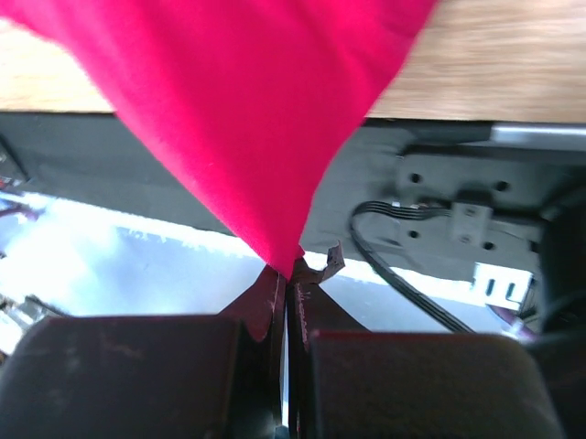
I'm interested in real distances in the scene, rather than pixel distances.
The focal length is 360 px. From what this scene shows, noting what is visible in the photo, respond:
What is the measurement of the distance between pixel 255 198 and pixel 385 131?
9.4 cm

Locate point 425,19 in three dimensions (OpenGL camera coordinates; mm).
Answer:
(53, 81, -144)

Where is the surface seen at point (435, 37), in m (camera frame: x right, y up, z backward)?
(0.059, 0.076, -0.149)

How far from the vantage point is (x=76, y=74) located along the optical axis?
25.9 centimetres

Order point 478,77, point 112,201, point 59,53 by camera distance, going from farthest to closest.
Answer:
point 112,201, point 59,53, point 478,77

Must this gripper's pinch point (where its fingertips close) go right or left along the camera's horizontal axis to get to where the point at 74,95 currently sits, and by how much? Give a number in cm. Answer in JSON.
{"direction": "left", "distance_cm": 16.9}

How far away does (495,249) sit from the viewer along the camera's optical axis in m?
0.200

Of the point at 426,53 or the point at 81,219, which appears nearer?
the point at 426,53

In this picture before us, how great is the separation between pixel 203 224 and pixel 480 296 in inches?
8.65

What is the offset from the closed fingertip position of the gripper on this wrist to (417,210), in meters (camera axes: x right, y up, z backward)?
(0.074, 0.023, -0.057)

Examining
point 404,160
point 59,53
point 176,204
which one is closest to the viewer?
point 404,160

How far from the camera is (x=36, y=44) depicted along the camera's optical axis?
25.6 cm

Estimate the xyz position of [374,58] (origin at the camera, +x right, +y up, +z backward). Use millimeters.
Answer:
(36, 72, -160)

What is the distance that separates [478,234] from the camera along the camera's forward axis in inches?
7.83

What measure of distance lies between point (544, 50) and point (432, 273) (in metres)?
0.142

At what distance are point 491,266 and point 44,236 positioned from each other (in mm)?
561

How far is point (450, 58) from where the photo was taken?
0.152 m

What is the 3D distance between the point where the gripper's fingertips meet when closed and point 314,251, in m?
0.122

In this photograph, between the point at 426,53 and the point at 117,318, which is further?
the point at 426,53

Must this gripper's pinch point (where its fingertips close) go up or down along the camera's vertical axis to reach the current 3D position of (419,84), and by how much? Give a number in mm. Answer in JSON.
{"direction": "up", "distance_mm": 80}

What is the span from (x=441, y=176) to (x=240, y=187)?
4.48 inches

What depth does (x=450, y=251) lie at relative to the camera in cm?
21.5

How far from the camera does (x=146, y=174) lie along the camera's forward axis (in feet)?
0.981

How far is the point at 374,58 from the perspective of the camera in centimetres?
15.9

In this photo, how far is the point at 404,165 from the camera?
19.0 centimetres

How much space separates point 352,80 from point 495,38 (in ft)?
0.190

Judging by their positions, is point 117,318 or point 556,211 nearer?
point 117,318
